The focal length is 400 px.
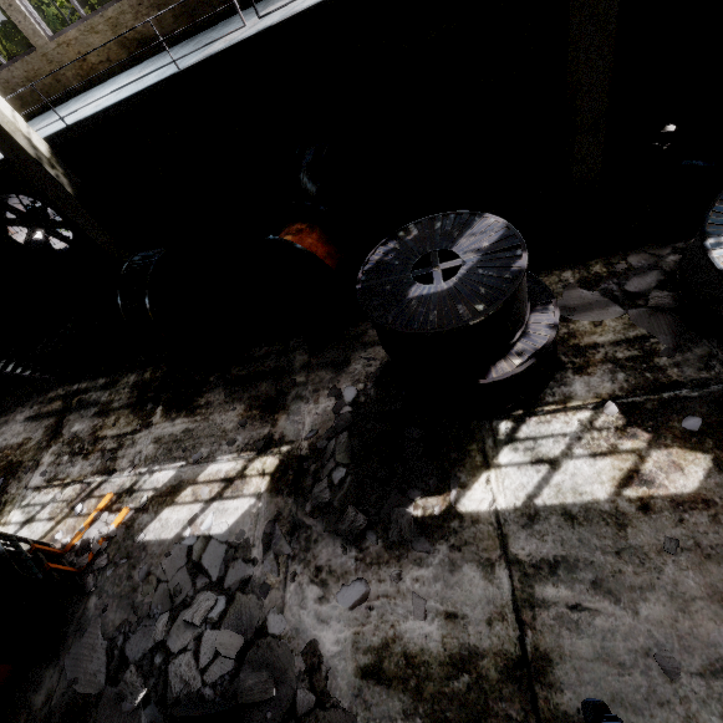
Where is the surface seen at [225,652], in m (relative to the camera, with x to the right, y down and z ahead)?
(-1.58, 3.38, 4.72)

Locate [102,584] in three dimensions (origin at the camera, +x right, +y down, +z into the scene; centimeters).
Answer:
(-391, 336, 608)

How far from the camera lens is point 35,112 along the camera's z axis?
8.84 m

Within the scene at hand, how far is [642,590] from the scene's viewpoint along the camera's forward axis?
3.94 meters

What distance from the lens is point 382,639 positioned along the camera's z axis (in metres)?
4.45

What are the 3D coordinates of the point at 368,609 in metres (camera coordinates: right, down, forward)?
(0.09, 2.84, 4.66)

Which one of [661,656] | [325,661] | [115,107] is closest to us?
[661,656]

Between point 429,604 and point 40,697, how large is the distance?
5445 millimetres

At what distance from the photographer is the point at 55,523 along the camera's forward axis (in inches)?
281

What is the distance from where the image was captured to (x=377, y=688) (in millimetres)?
4220

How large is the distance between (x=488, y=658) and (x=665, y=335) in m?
4.45

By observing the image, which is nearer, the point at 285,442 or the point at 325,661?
the point at 325,661

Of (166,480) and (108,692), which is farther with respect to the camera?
(166,480)

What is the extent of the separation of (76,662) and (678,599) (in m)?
7.31

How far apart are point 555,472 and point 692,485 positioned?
129cm

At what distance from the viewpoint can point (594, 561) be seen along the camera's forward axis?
419 centimetres

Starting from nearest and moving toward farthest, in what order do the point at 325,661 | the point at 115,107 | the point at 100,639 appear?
the point at 325,661 < the point at 100,639 < the point at 115,107

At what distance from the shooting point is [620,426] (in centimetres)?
483

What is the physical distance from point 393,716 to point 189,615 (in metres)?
2.71

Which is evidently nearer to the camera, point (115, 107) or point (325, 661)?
point (325, 661)

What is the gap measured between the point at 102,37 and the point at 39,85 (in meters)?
1.98

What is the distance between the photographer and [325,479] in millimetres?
5512

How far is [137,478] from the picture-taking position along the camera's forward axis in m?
7.06
